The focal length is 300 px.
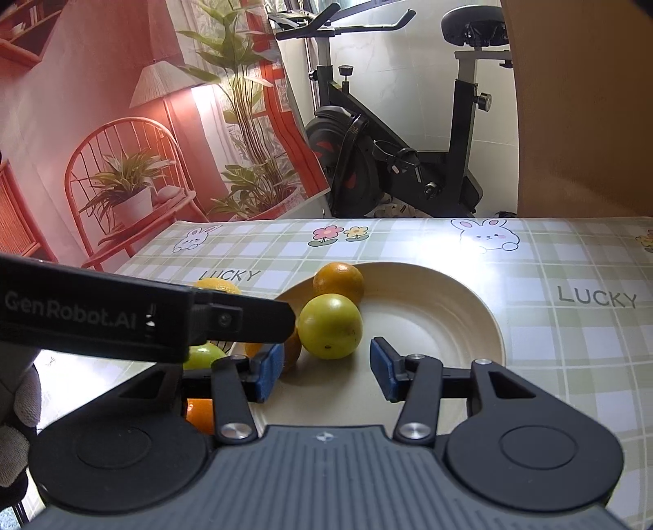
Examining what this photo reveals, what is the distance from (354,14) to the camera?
3.214 ft

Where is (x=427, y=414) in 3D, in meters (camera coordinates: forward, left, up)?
(0.061, -0.024, -0.033)

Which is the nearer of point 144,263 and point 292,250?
point 292,250

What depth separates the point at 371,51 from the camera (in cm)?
107.2

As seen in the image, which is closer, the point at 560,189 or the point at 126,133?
the point at 560,189

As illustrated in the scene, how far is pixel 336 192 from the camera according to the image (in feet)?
4.197

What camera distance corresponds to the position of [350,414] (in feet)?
0.593

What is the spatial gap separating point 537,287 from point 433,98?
1.141 meters

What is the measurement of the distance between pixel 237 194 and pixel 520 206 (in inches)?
35.58

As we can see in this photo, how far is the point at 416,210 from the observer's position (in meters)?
1.118

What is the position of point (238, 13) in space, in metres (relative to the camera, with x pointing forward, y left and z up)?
(0.774, 0.305, 0.913)

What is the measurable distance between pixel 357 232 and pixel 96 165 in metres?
0.803

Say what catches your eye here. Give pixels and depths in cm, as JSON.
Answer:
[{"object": "green fruit", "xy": [329, 326], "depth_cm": 19.9}]

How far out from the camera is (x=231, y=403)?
0.066 meters

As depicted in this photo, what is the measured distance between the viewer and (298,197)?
3.854 ft

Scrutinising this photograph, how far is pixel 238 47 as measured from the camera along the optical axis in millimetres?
836

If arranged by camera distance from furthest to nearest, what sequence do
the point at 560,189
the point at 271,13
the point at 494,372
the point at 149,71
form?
1. the point at 271,13
2. the point at 149,71
3. the point at 560,189
4. the point at 494,372

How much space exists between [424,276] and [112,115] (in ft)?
3.069
